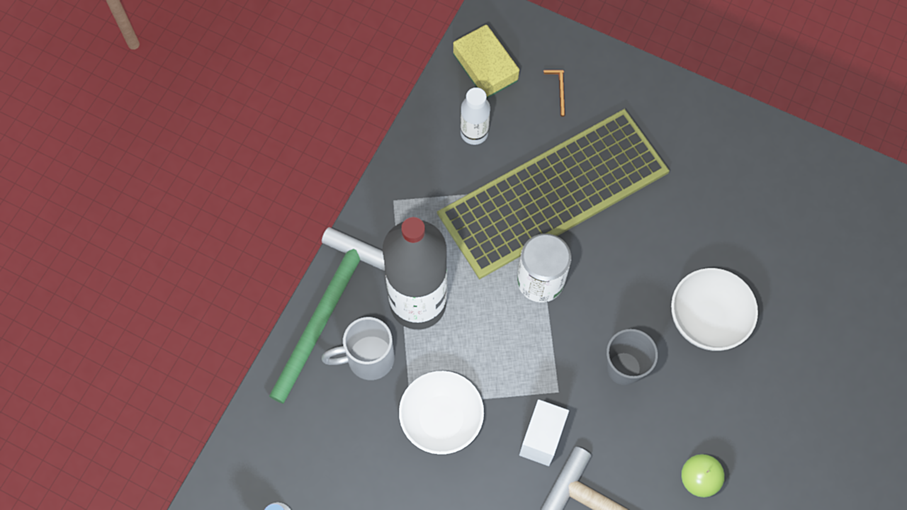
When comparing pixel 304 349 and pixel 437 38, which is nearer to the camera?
pixel 304 349

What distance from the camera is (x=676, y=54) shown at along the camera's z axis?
2.906 meters

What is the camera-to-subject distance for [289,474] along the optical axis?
1.725 metres

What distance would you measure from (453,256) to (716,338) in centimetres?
42.5

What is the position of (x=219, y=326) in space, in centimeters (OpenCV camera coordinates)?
(-52.9, 16.1, 265.0)

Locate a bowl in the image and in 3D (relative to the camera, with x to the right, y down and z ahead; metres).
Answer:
[441,412], at (-0.019, 0.236, 1.754)

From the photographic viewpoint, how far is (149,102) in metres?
2.849

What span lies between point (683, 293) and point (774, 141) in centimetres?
32.0

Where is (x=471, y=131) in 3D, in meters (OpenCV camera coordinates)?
(0.029, -0.197, 1.873)

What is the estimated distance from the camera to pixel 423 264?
5.155 ft

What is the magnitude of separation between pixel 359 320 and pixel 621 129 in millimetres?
546

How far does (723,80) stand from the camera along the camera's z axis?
113.44 inches

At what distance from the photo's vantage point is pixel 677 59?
2.901m

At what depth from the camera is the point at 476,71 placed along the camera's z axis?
75.61 inches

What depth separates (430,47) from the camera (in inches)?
114.48

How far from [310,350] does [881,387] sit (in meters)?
0.868

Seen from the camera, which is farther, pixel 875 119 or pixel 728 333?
pixel 875 119

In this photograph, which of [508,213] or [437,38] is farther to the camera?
[437,38]

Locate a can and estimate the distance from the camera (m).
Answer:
(543, 267), 1.724 m
